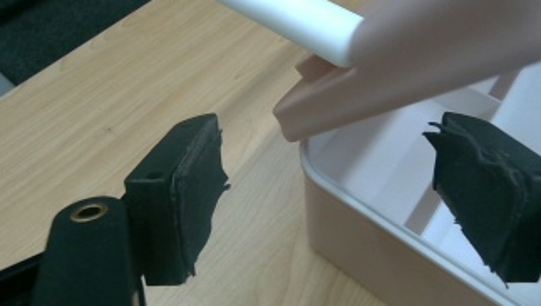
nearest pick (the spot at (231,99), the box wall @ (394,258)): box wall @ (394,258)
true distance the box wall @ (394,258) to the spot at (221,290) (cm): 15
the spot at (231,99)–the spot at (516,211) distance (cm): 33
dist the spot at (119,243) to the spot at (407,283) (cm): 18
